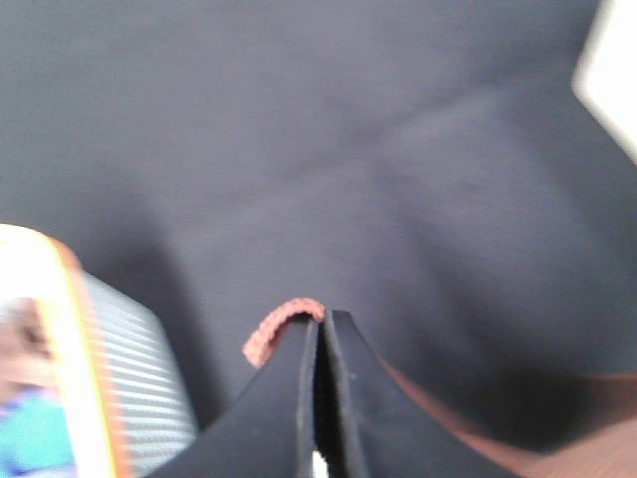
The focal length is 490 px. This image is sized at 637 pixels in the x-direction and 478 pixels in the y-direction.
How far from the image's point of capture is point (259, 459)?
0.062m

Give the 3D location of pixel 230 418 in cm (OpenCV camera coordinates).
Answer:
(-1.3, 3.0, 7.4)

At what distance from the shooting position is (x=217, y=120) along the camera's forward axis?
621mm

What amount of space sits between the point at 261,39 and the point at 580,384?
1.783ft

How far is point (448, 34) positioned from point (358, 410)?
0.622 meters

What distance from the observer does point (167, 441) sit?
1.338 feet

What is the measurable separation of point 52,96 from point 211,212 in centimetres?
31.1

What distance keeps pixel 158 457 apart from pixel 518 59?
557 mm

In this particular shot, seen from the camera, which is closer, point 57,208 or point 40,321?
point 40,321

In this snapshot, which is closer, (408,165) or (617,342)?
(617,342)

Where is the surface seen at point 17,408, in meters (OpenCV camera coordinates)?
(-0.269, 0.172, 0.445)

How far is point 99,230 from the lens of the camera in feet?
1.922

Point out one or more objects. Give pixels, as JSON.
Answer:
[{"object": "towel", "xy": [280, 326]}]

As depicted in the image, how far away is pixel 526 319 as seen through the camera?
1.546 ft

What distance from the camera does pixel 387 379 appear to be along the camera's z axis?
0.281ft

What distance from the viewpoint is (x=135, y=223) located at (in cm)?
58.1

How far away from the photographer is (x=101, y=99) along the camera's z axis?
66.6 centimetres
